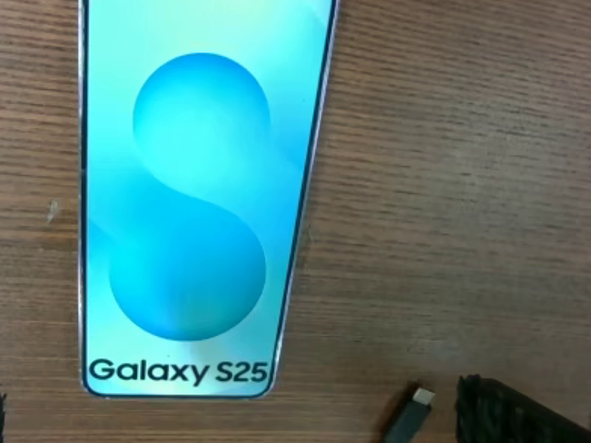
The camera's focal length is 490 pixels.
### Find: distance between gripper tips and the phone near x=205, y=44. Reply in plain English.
Straight-line range from the fingertips to the phone: 3.7 inches.

